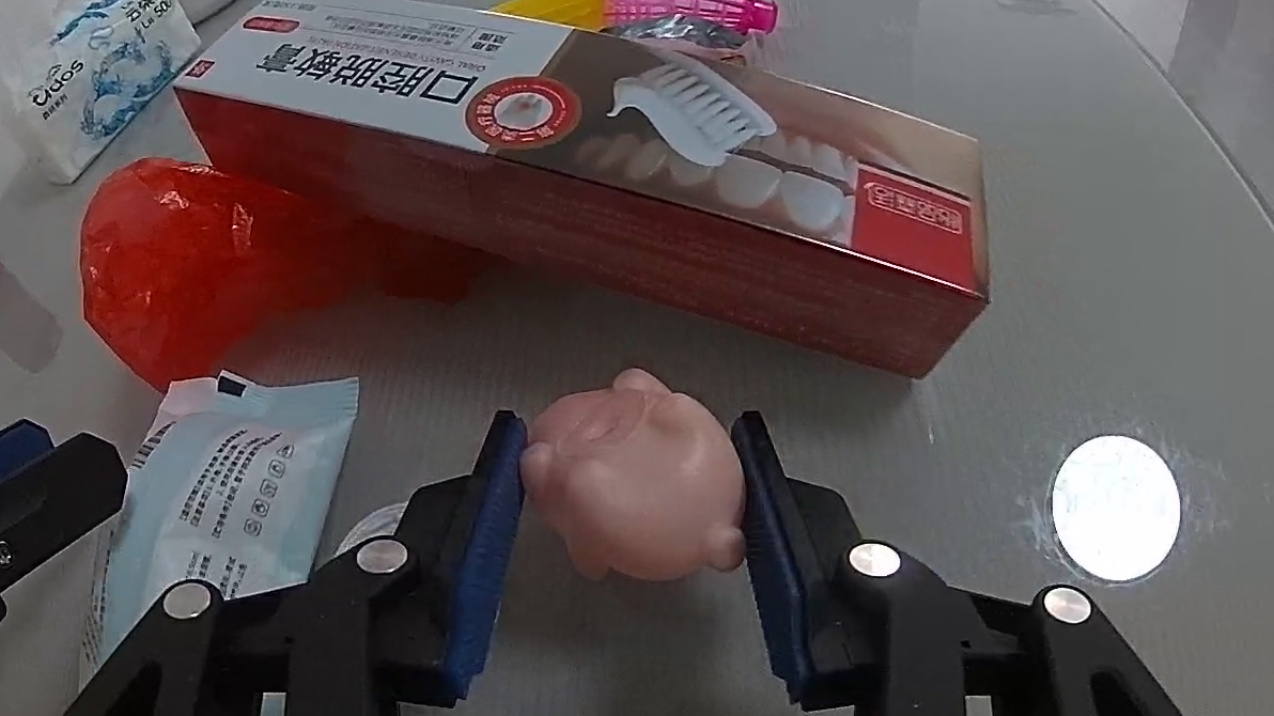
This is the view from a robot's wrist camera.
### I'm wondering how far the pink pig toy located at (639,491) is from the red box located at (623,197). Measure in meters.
0.057 m

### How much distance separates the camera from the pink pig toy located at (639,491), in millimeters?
94 mm

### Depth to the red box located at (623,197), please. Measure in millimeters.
126 mm

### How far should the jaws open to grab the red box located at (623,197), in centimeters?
5.7 cm

